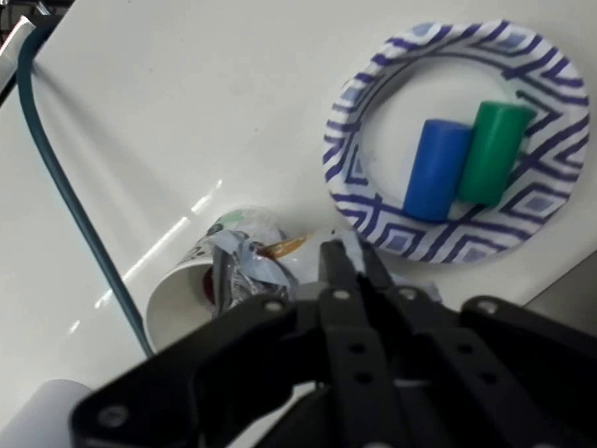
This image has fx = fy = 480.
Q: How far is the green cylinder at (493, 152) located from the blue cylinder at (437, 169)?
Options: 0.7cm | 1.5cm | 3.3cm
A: 3.3cm
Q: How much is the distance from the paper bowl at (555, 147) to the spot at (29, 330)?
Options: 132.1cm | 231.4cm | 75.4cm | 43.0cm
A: 43.0cm
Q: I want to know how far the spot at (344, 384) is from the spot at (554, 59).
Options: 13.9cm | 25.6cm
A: 25.6cm
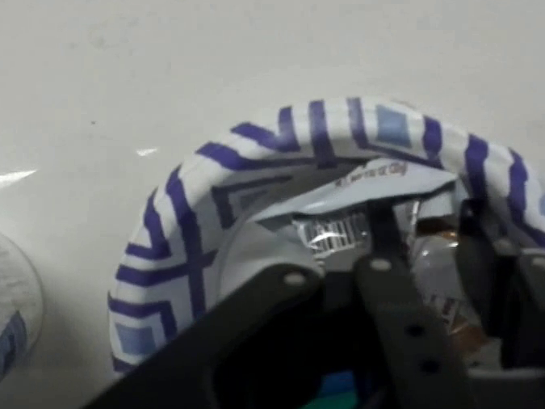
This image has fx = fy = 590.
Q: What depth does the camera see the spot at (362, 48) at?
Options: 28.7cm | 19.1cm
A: 19.1cm
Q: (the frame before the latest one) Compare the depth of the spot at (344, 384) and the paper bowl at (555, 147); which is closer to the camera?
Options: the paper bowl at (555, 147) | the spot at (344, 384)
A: the spot at (344, 384)
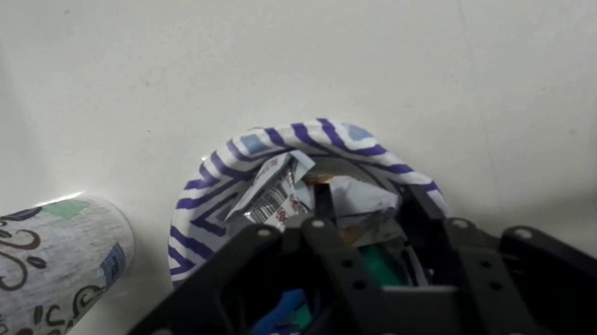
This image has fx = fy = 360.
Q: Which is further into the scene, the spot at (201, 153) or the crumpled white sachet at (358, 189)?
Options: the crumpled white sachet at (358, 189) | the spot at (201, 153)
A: the spot at (201, 153)
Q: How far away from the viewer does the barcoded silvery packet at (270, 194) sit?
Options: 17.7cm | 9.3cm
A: 17.7cm
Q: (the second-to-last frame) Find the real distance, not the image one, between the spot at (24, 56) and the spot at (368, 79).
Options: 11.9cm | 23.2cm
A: 11.9cm
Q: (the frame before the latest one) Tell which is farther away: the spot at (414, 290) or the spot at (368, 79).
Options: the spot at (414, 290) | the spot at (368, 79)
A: the spot at (368, 79)
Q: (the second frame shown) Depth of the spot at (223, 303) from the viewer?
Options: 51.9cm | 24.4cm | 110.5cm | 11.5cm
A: 11.5cm
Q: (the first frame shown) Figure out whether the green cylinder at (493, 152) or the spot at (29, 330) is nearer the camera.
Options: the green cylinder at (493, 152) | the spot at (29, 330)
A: the green cylinder at (493, 152)
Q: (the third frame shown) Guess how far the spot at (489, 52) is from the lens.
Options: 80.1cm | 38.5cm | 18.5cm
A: 18.5cm
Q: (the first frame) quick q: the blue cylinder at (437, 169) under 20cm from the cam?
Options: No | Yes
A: No
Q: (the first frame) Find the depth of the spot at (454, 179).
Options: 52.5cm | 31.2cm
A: 31.2cm
